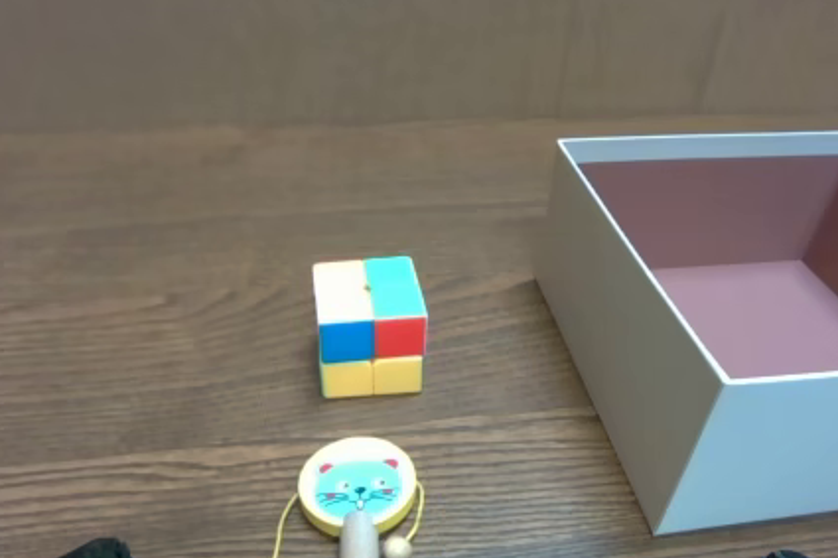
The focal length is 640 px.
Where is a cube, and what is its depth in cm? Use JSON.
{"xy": [369, 294], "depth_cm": 30.2}
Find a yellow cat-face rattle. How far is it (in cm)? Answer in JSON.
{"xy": [355, 482], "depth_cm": 27.0}
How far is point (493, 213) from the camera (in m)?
0.463
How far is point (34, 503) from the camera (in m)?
0.267
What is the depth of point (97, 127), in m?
0.539
